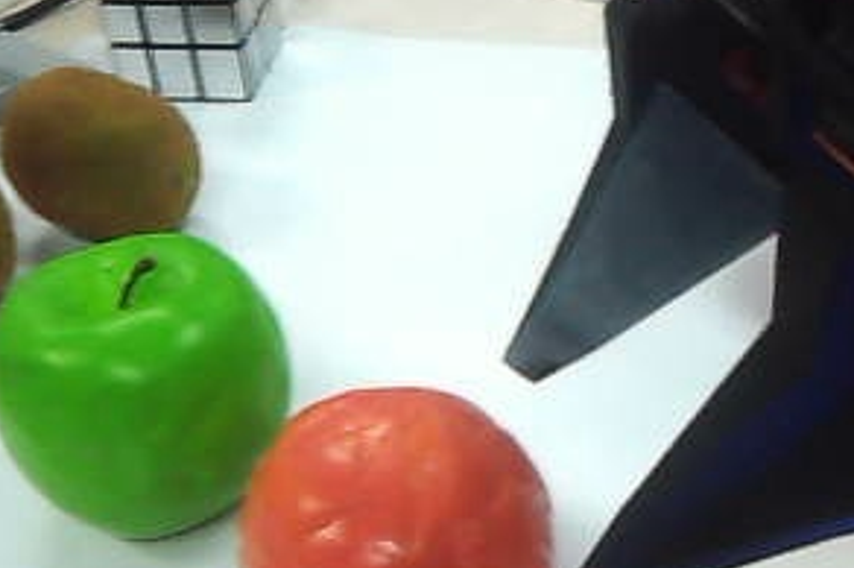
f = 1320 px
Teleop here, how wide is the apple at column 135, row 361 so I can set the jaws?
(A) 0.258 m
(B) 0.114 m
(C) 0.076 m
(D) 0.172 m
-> C
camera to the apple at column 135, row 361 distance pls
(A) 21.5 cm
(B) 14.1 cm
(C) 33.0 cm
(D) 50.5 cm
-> C
